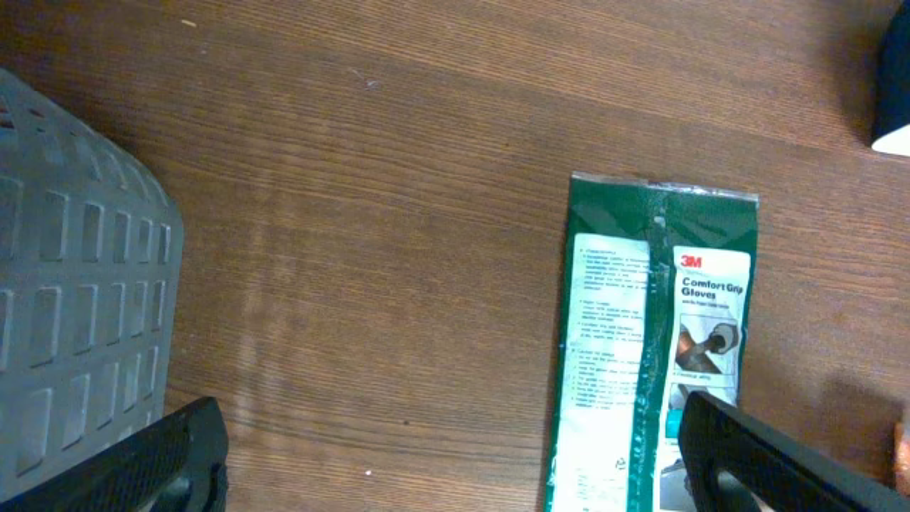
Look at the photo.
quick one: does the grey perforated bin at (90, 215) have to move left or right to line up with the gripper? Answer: right
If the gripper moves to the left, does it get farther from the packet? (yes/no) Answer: yes
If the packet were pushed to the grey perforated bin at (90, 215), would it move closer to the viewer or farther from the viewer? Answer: closer
